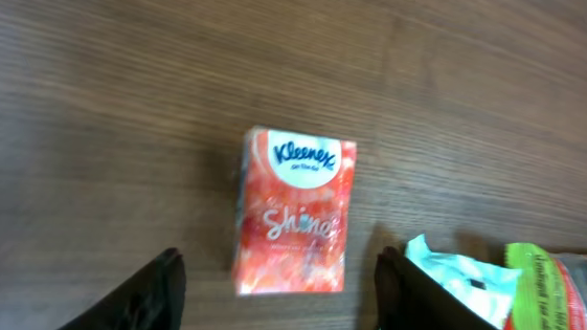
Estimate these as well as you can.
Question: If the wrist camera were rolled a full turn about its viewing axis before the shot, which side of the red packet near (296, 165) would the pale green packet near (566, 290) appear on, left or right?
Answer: right

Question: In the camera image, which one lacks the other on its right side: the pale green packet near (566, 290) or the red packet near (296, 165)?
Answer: the pale green packet

